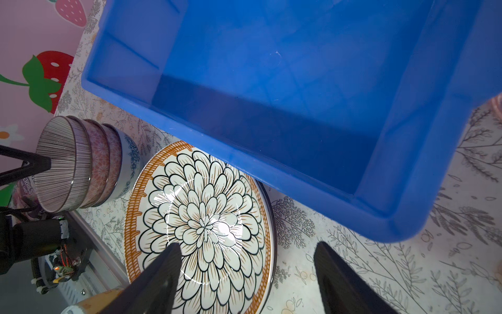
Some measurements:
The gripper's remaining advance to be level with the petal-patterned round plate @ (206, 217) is 10 centimeters.
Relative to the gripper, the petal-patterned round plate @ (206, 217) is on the left.
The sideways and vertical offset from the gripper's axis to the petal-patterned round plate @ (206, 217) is 5 centimeters left and 8 centimeters down.
